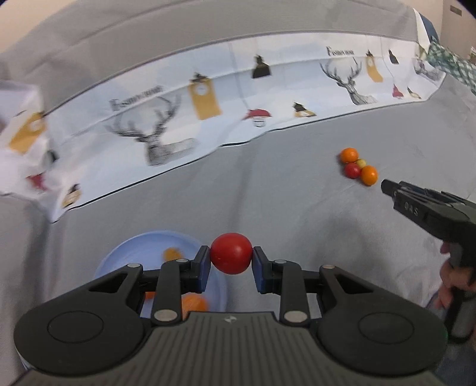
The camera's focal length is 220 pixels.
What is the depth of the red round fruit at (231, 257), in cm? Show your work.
Real span: about 2.9 cm
Edges: (231, 232), (231, 274)
Span in pixels = 274 - 232 = 42 px
Depth = focal length * real span / span in pixels = 220 * 2.9 / 42 = 15.2 cm
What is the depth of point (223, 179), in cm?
40.5
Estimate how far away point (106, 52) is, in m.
0.359
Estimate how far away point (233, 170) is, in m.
0.415
